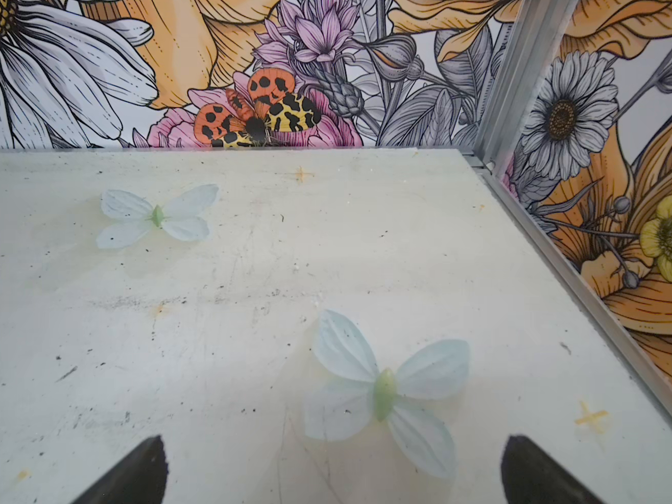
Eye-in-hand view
Input: Answer this for the image: the point at <507, 318> closer to the camera than the point at <426, 134>?
1) Yes
2) No
Output: 1) Yes
Input: Could you estimate how far the point at <448, 265> is from the camera?
1) 0.475m
2) 0.286m
3) 0.787m
Output: 2) 0.286m
Input: Looking at this photo, what's the depth of the point at <369, 167>?
1) 0.141m
2) 0.389m
3) 0.234m
Output: 2) 0.389m
Input: Please verify whether the lens is less than 0.6m from the point at <670, 136>.
1) No
2) Yes
Output: 2) Yes
Input: how far away is the point at <516, 240> from the camera in this shot
1) 0.516m
2) 1.379m
3) 0.844m
4) 0.316m
Output: 4) 0.316m
